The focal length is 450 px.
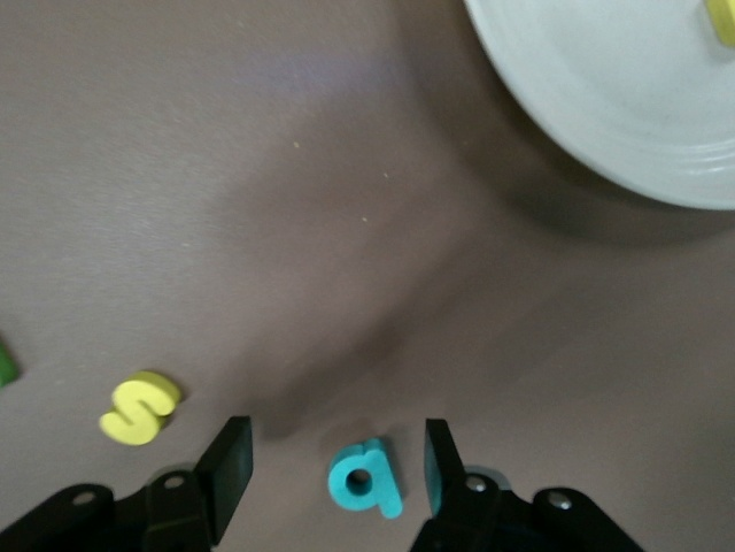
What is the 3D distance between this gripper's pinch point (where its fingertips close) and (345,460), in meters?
0.009

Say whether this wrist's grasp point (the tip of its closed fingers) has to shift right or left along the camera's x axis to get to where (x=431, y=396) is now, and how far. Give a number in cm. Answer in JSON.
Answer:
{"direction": "right", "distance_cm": 3.4}

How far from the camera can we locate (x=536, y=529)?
102mm

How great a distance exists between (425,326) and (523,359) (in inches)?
1.65

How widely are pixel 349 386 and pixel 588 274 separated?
0.330 feet

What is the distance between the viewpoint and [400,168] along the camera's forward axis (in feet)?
0.507

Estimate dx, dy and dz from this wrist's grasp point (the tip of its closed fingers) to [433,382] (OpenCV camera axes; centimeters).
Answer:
(3.5, -1.9, 0.8)

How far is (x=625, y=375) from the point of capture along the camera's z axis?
179 mm

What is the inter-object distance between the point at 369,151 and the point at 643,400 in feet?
0.494

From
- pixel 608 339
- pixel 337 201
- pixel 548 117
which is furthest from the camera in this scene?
pixel 608 339

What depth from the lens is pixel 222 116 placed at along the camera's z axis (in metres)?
0.146

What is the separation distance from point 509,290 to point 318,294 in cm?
7.1

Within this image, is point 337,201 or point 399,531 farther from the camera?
point 399,531

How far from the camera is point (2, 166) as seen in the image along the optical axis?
143mm

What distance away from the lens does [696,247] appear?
0.561 ft

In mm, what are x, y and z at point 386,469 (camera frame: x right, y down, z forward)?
(6, 73, 168)

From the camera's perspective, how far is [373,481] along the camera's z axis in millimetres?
169

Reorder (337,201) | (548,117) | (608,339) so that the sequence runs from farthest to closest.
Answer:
1. (608,339)
2. (337,201)
3. (548,117)

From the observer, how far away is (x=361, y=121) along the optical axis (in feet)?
0.494

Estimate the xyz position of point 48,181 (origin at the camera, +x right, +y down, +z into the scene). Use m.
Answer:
(-0.106, -0.032, 0.145)

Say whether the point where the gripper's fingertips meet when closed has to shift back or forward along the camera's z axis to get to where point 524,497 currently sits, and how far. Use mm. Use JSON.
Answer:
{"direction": "forward", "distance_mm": 22}

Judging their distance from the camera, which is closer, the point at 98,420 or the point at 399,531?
the point at 98,420

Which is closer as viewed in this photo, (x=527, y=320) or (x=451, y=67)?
(x=451, y=67)

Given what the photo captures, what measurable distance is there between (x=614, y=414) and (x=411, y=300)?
3.94 inches

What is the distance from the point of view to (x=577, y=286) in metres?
0.169

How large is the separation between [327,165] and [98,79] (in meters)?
0.077

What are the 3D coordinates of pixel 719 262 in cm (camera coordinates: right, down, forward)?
(13.7, -0.6, 17.3)
